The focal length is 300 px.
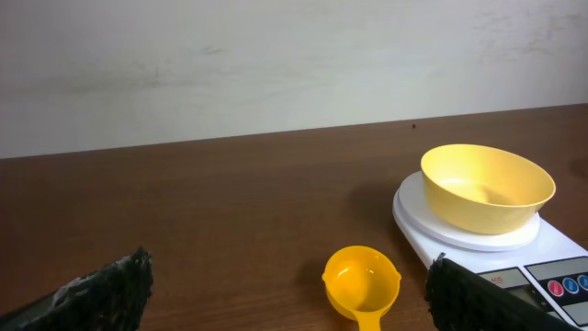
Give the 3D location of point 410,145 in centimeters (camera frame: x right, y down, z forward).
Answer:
(21.6, -3.8, 55.3)

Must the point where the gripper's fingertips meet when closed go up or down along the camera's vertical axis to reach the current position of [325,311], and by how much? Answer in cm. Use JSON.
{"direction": "down", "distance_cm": 9.8}

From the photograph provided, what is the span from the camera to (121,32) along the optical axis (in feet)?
1.652

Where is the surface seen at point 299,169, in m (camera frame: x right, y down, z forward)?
(0.008, 0.006, 0.492)

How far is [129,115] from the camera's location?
0.571 m

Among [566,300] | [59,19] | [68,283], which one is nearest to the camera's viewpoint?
[566,300]

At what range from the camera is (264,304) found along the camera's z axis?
0.279 m

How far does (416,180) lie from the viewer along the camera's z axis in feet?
1.242

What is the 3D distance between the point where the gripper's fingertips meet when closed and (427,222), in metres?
0.261

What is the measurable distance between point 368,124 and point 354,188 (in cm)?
25.2

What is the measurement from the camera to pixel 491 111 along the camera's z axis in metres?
0.679

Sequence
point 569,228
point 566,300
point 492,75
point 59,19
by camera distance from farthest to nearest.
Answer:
point 492,75 > point 59,19 > point 569,228 > point 566,300

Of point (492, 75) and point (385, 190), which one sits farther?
point (492, 75)

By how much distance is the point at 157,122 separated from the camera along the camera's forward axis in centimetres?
58.6

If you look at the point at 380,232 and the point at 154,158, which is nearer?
the point at 380,232

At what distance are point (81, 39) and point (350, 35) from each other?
0.471 meters

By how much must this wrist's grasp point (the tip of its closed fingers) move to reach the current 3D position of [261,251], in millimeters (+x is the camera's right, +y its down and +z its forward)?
(-36, 63, 242)

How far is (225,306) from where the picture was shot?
0.913 feet

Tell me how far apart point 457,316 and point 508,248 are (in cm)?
26.0

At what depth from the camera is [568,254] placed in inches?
11.26

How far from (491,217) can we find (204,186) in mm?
373

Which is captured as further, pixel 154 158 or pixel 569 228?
pixel 154 158

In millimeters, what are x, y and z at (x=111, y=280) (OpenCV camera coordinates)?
(-46, 29, 75)

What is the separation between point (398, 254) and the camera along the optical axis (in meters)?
0.324

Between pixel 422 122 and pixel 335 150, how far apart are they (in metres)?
0.232

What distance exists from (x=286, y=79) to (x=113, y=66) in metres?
0.311

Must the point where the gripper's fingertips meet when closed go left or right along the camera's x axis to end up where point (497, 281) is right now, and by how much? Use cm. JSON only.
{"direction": "right", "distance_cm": 18.3}
